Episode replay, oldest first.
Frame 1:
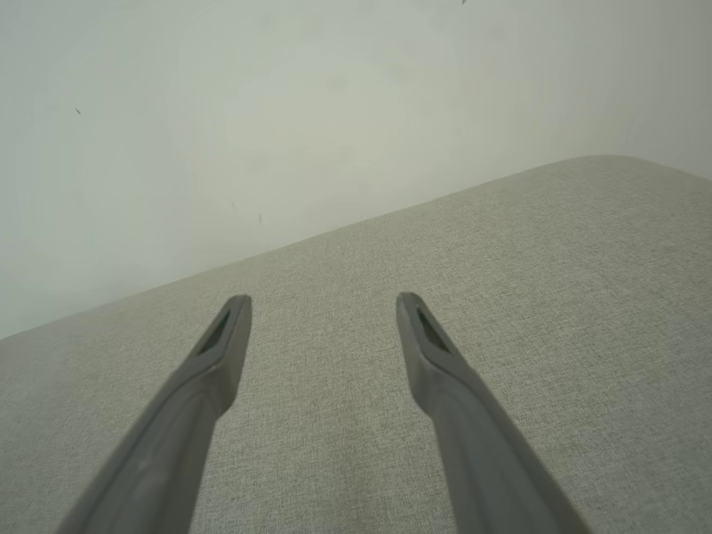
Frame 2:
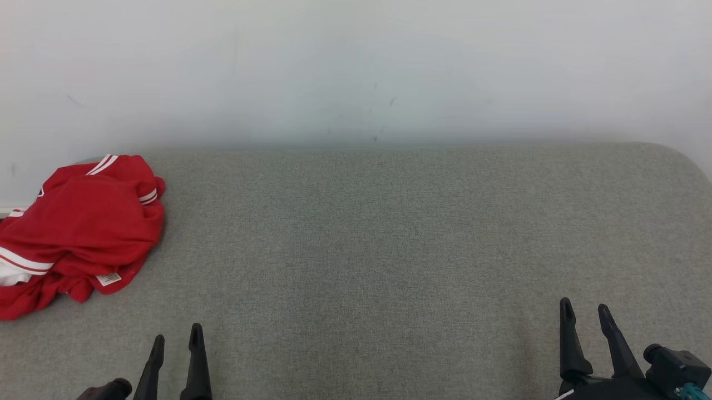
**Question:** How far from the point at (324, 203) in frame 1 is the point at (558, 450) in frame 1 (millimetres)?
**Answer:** 526

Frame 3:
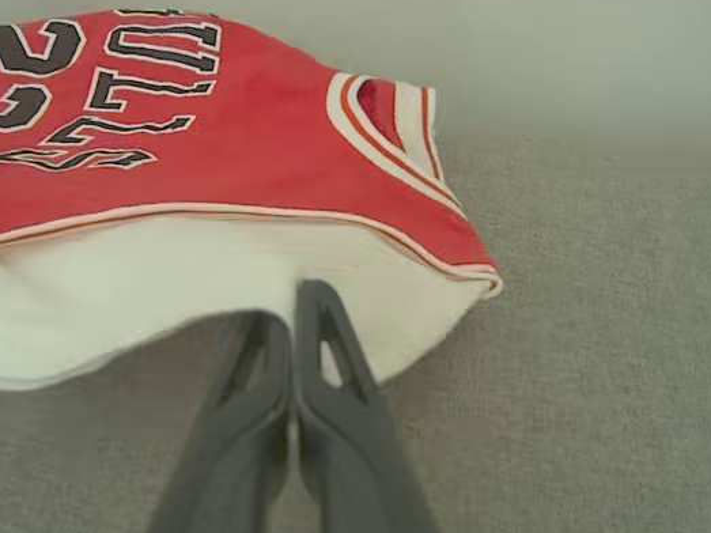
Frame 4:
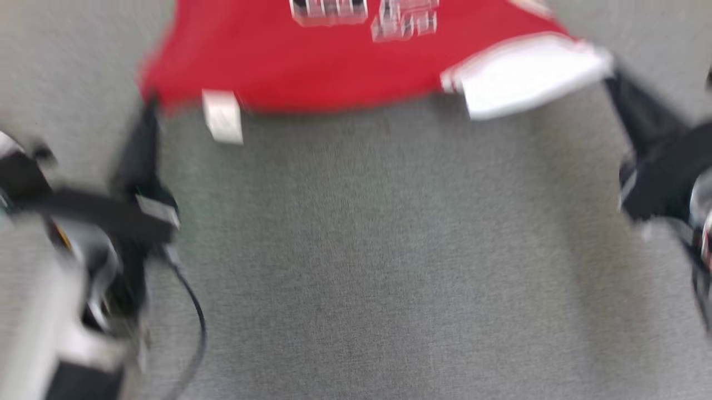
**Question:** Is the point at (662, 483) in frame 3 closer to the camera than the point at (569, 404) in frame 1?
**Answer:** no

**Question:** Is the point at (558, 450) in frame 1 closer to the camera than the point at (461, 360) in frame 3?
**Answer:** yes

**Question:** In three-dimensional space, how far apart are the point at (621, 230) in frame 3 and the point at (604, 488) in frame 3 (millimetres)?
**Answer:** 143

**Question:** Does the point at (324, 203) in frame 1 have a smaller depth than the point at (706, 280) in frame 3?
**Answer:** no

